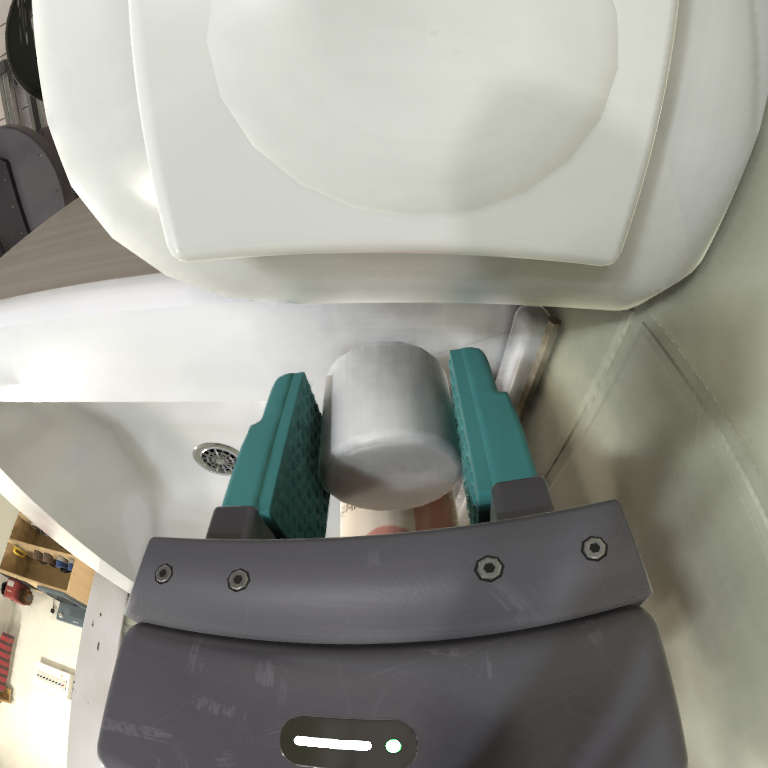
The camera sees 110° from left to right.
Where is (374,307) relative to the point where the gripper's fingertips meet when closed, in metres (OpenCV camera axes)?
(-0.004, -0.037, 0.024)

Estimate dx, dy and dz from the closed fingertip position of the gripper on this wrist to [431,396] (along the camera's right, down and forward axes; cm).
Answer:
(1.3, -0.3, -1.4)

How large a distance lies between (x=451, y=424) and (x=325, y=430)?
0.038 metres

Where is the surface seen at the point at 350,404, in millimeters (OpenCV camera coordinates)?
(-10, 6, 114)

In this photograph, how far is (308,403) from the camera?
12.0cm

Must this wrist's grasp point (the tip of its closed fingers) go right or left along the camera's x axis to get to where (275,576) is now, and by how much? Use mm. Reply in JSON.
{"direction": "left", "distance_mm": 20}

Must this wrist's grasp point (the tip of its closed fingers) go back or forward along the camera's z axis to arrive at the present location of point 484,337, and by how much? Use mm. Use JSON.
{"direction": "forward", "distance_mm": 36}

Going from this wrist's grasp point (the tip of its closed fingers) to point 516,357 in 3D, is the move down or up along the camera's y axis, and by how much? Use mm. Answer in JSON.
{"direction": "up", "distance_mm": 18}

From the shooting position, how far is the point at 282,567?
6.3 cm

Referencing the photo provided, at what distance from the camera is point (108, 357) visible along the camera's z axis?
0.161 meters

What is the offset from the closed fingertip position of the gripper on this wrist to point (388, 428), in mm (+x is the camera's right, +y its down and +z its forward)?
(0, 5, -27)

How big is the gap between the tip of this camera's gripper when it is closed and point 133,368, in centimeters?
12.9

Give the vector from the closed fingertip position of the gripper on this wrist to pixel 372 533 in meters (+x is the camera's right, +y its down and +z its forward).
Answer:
(-0.006, 0.055, 0.028)

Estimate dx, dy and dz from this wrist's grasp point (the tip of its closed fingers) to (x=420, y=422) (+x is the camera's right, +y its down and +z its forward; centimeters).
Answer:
(0.9, 0.3, -2.4)

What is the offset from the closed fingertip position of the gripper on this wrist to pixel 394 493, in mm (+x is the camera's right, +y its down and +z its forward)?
(3, 28, -8)

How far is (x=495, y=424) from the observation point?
8.9 cm

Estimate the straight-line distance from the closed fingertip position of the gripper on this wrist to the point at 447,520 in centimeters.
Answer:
7.0

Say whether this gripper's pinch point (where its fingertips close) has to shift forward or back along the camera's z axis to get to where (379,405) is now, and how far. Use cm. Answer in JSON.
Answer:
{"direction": "back", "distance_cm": 2.1}

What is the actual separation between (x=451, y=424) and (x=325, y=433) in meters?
0.038

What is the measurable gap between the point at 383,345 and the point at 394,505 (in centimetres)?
5.3
